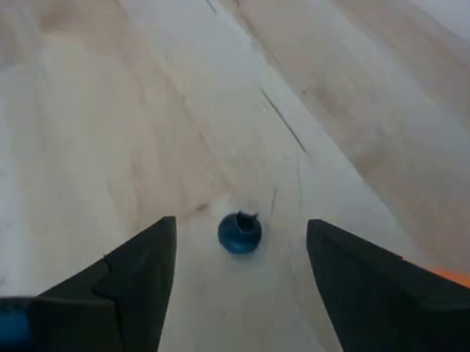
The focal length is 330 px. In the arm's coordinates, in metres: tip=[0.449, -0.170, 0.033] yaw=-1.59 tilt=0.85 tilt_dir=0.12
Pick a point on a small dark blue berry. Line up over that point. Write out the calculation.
Small dark blue berry: at (240, 233)
Going straight down, the gripper lands at: (244, 236)
Offset right in the picture: about -0.001 m
Offset up in the picture: about 0.001 m
Picture right, in the arm's axes = (cos(yaw), sin(yaw)) = (cos(-1.59), sin(-1.59)) = (-0.019, -1.000)
Picture up, in the arm's axes = (-sin(yaw), cos(yaw)) = (1.000, -0.019)
Move = offset right * picture right + offset up * picture up = -0.001 * (-0.019, -1.000) + 0.001 * (1.000, -0.019) = (0.001, 0.001) m
New position = tip + move = (0.449, -0.170) + (0.001, 0.001) = (0.450, -0.169) m
Distance to move = sqrt(0.001^2 + 0.001^2) = 0.001 m
Lined up before moving (within 0.02 m)? 0.001 < 0.02, so yes
